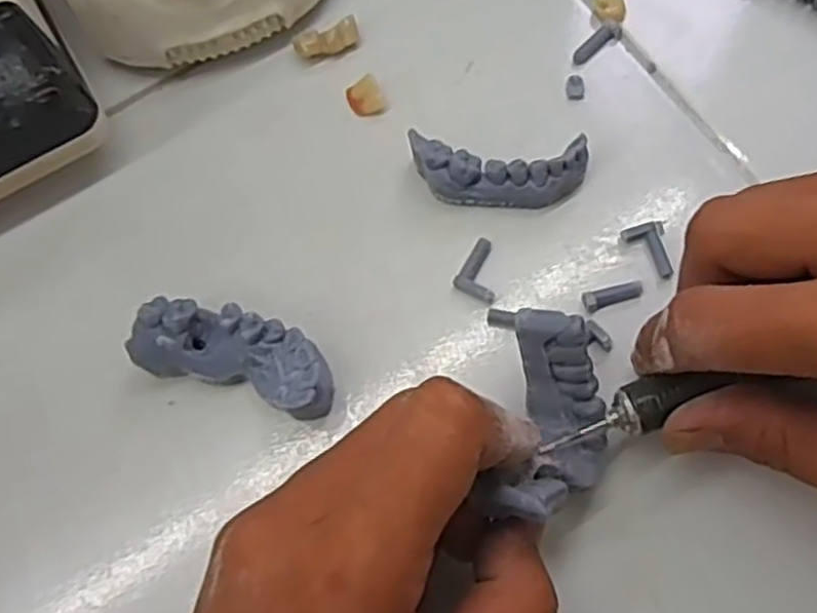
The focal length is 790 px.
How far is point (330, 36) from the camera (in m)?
0.31
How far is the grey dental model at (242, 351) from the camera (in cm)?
26.7
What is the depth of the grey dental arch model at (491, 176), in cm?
29.0
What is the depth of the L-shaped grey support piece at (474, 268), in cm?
28.4
